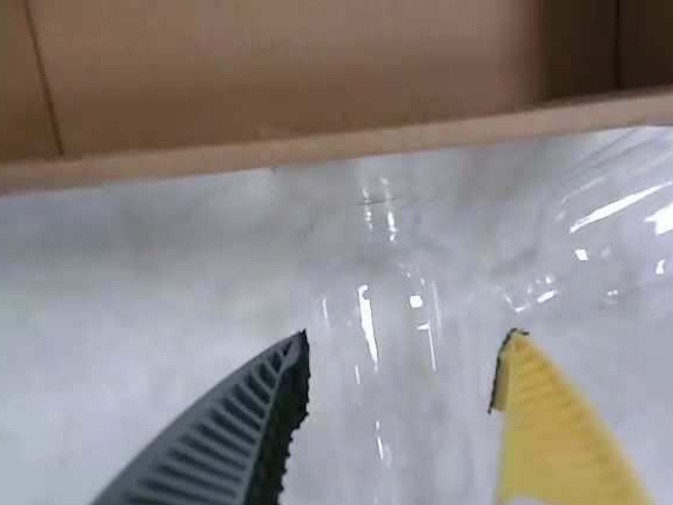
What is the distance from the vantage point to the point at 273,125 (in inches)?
5.69

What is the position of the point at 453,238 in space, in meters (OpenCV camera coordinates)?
(0.035, -0.004, 0.155)

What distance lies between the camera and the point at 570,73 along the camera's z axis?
145 millimetres

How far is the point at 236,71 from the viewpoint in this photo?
14.3 centimetres

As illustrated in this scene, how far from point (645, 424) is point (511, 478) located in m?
0.11

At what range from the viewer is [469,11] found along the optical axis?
142mm

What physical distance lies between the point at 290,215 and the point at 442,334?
2.29 inches

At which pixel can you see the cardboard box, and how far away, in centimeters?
[300,75], 14.3 centimeters

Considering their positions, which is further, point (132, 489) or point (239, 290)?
point (239, 290)

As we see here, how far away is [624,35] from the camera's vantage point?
0.14 m

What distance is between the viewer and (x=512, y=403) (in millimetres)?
102

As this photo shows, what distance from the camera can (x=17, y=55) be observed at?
0.452 feet

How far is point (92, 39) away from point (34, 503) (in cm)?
13.8

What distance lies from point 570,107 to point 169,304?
0.12 m

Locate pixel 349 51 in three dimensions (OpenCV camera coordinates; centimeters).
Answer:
(0.3, -5.4, 14.3)

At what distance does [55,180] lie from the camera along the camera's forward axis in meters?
0.09

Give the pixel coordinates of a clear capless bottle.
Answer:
[381,310]

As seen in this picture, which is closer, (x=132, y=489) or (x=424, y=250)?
(x=132, y=489)
